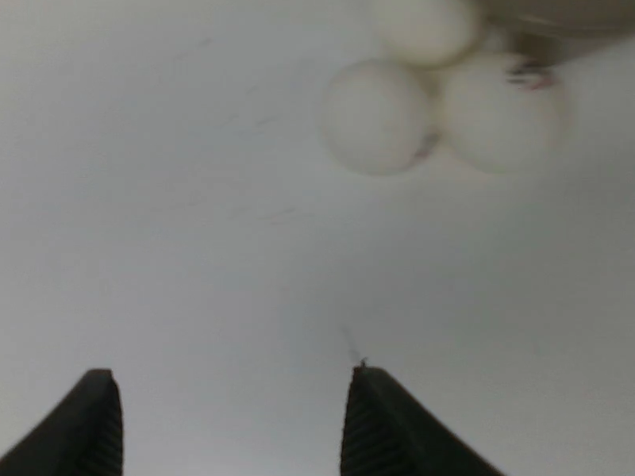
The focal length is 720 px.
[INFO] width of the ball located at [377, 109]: 4 cm
